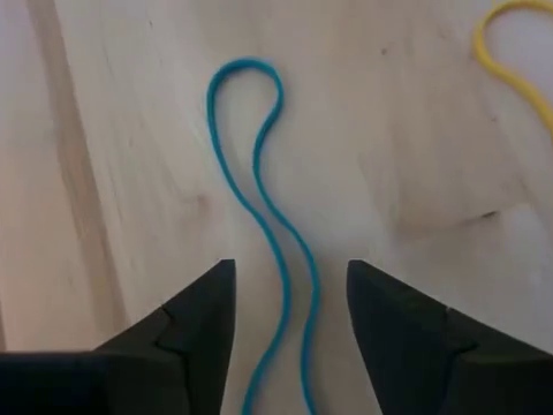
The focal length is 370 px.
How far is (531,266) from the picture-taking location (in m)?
0.114

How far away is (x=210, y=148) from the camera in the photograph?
0.130 metres

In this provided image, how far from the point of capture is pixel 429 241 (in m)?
0.118

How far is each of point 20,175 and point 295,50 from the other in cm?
11.2

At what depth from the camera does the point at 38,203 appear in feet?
0.431

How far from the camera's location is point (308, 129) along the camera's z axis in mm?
129

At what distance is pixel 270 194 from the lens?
125mm

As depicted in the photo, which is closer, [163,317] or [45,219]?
[163,317]

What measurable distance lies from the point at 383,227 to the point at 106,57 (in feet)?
0.395

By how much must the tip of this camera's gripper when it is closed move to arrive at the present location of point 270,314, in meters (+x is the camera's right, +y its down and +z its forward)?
(-0.007, 0.014, 0.008)

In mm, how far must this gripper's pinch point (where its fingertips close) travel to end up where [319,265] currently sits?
13

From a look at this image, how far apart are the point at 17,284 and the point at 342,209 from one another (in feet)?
0.379

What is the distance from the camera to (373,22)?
135mm

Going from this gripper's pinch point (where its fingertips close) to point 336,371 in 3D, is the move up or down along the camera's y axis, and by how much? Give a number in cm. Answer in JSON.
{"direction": "down", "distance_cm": 2.9}

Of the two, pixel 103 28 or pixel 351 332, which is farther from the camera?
pixel 103 28

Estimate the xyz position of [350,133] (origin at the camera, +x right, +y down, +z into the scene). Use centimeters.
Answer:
(2.5, -2.5, 12.7)

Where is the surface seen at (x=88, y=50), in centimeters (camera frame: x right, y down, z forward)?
(-7.4, -6.2, 14.3)

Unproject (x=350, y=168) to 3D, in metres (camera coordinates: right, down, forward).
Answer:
(0.024, -0.013, 0.125)

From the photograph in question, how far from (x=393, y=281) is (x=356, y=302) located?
0.042 ft

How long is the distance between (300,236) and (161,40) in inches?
3.60

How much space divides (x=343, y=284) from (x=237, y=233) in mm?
38

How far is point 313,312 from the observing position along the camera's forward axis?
0.382 ft

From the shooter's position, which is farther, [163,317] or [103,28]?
[103,28]

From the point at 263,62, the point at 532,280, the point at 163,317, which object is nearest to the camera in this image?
the point at 163,317

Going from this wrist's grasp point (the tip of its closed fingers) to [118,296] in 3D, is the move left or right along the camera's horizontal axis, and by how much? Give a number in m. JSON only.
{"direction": "left", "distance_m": 0.058}

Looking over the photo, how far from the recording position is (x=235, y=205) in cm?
12.5

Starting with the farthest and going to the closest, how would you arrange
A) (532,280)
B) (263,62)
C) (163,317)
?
(263,62) → (532,280) → (163,317)
